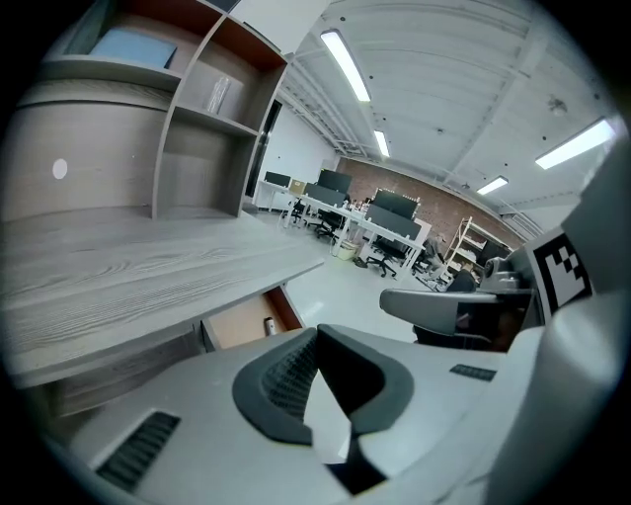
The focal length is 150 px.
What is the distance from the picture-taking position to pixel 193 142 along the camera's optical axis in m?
0.31

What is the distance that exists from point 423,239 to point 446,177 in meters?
3.18

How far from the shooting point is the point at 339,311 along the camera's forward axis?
1306 millimetres

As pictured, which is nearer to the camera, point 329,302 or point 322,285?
point 329,302

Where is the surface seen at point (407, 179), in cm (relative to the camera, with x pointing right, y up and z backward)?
(278.9, 220.5, -382.9)

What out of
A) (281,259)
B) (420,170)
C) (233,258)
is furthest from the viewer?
(420,170)

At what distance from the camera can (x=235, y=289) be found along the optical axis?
0.19 m

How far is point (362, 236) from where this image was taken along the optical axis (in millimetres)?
2596

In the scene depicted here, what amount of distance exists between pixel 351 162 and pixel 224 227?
533.9cm

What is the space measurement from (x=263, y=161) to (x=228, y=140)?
3252 millimetres

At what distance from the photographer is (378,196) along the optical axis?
2.04 m

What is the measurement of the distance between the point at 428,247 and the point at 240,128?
3.90 metres

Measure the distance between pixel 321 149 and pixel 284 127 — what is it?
148.7 centimetres

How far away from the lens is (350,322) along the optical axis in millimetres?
1222

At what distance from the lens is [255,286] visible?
0.21 m

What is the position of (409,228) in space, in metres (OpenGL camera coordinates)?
(1.282, 0.320, -1.832)

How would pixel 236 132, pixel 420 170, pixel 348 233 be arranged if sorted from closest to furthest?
pixel 236 132, pixel 348 233, pixel 420 170

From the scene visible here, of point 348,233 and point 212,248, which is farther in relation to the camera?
point 348,233

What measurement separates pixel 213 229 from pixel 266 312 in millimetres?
239

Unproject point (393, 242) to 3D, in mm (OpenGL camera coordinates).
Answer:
(1336, 166, -2384)

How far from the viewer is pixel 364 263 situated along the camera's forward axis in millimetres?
2519

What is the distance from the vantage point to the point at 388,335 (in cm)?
119.6
